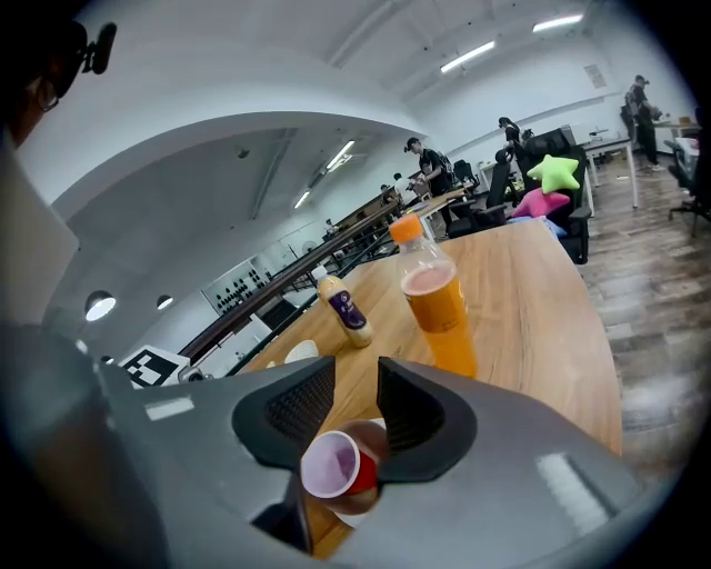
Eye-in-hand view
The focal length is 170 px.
deeper of pixel (317, 171) and pixel (206, 212)	Pixel (317, 171).
deeper of pixel (259, 200) and pixel (307, 202)	Pixel (307, 202).
deeper of pixel (279, 233) and pixel (387, 161)	Pixel (279, 233).
